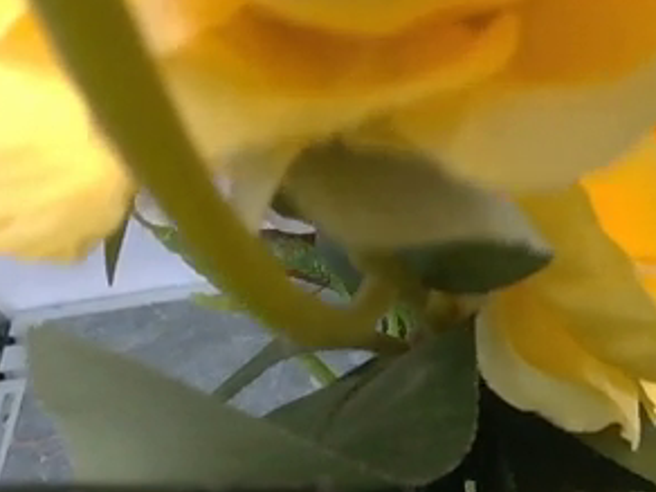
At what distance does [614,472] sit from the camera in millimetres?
80

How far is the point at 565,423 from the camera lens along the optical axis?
0.303 feet

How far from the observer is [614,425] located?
0.093 meters

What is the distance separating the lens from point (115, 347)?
64.9 centimetres

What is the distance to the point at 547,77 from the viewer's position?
63mm

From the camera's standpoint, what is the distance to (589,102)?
63 millimetres
